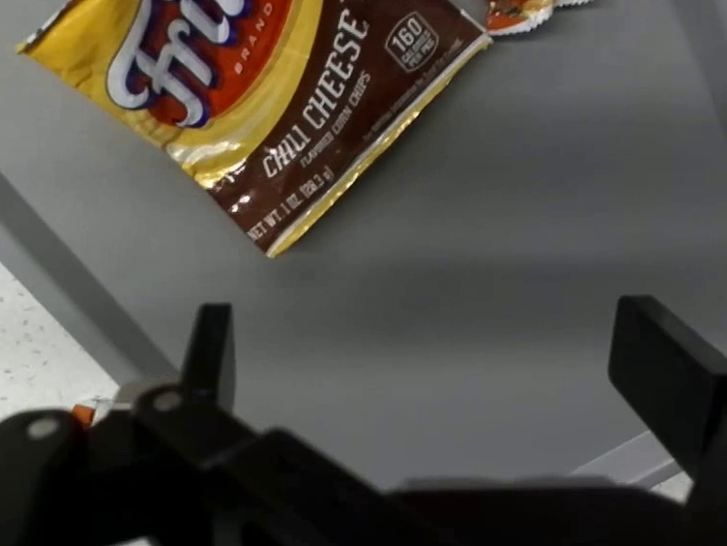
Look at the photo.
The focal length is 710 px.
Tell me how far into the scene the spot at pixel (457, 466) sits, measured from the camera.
0.387 m
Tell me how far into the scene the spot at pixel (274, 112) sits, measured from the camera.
0.269 m
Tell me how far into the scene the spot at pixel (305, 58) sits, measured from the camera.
0.255 m
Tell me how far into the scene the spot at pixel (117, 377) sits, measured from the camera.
0.313 m
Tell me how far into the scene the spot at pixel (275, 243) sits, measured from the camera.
0.291 m
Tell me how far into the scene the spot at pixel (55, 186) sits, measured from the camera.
0.285 m
